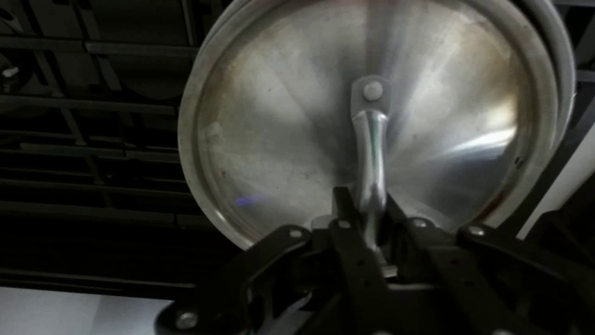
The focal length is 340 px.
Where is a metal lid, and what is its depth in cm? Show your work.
Location: (457, 51)
Edges: (178, 123), (556, 123)
Span in pixels = 556 - 178 = 378 px
True span ~ 18.4 cm
Distance = focal length * true span / span in pixels = 340 * 18.4 / 378 = 16.6 cm
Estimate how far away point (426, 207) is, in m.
0.189
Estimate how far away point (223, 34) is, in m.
0.149
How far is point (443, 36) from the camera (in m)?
0.148
